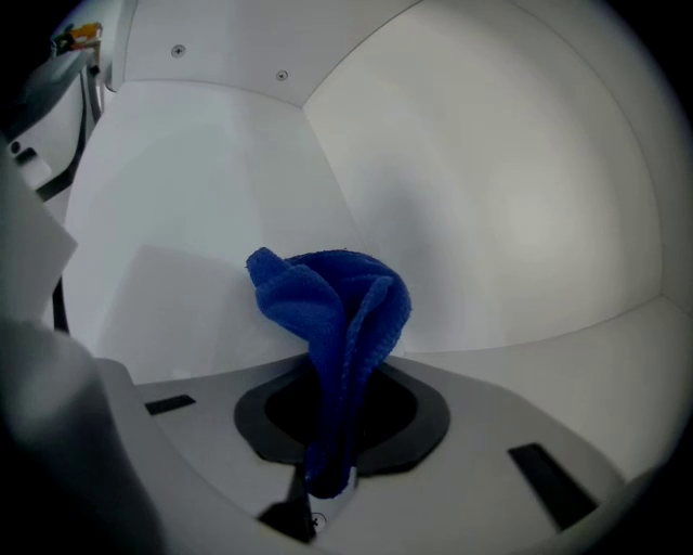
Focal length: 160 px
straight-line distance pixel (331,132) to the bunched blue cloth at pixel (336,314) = 21.7 cm.
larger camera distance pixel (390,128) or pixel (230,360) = Pixel (390,128).
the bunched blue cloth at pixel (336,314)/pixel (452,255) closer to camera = The bunched blue cloth at pixel (336,314).
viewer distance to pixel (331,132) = 16.9 cm.
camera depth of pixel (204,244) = 10.2 cm.
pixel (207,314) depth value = 9.6 cm.
